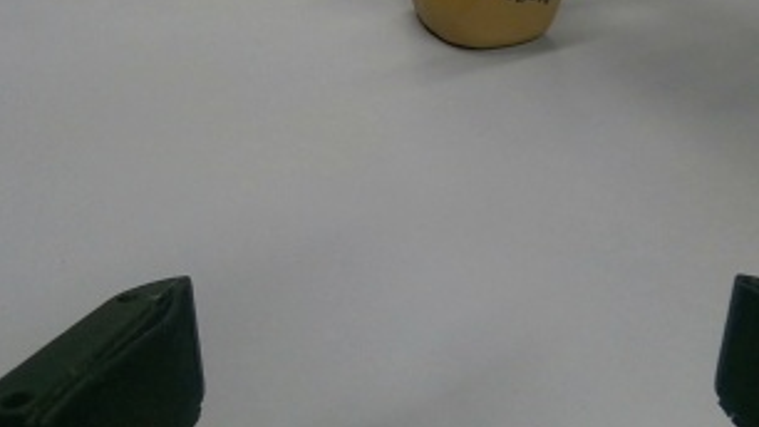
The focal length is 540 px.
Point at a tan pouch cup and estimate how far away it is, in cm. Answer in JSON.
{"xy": [487, 6], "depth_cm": 27.6}
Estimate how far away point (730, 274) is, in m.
0.204
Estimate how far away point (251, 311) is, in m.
0.166
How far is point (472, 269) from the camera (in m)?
0.190
